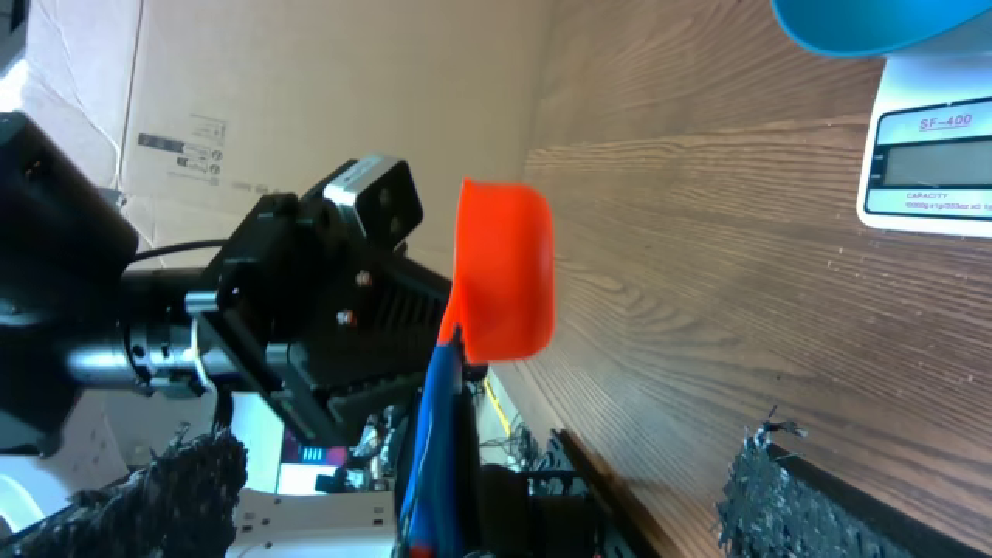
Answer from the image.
- How far are the gripper fingertips from the scale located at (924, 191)?
- My estimate: 28.3 centimeters.
- The orange scoop closer than 8 centimeters to the fingertips? (yes/no)
- yes
